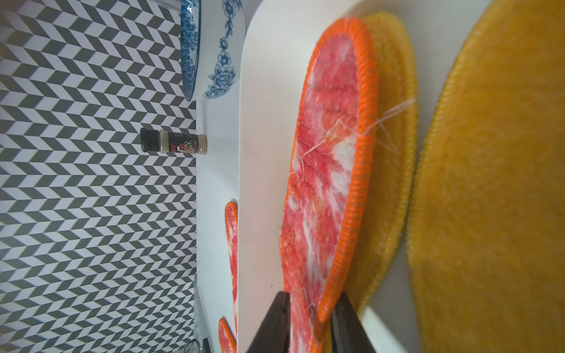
To be horizontally centred in the photo, the spice jar seen at (163, 141) would need to move right.
The correct sideways move for the gripper to avoid the blue-and-white floral bowl seen at (212, 20) is to the right.
Pushing the spice jar seen at (163, 141) to the blue-and-white floral bowl seen at (212, 20) moves it, in depth from the camera, closer
